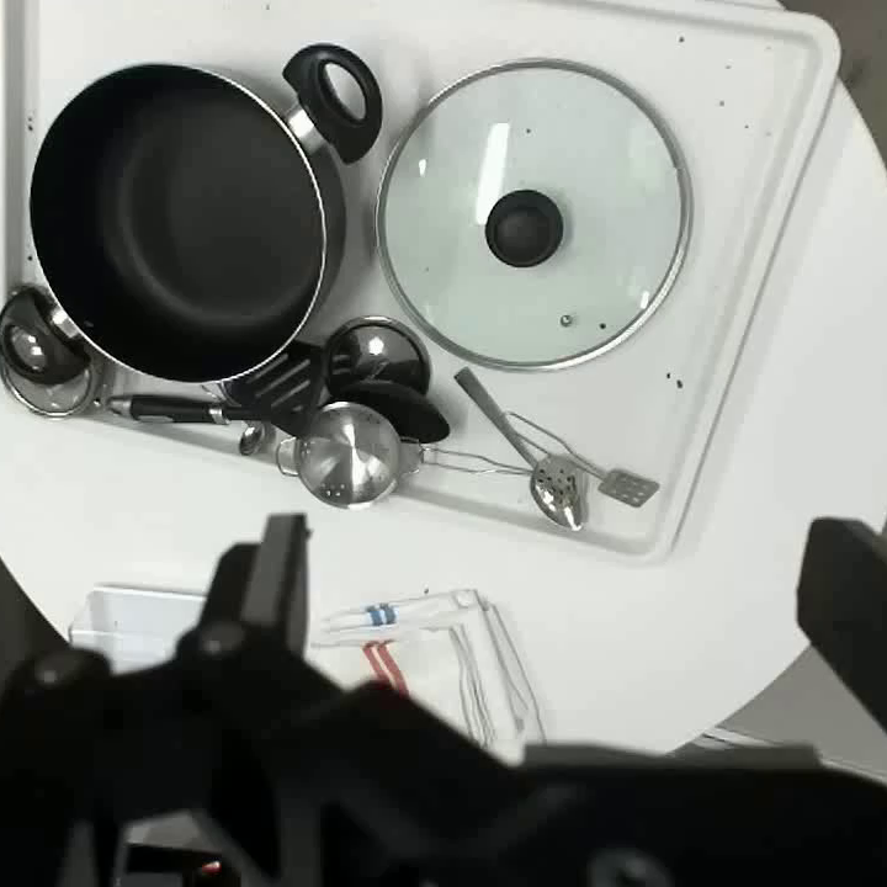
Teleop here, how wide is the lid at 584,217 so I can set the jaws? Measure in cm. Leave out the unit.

25

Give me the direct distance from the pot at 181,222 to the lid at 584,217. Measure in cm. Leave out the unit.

35

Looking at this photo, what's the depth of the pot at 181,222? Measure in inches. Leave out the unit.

32

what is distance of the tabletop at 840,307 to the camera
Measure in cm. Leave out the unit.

71

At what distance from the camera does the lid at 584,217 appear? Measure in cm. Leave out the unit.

72

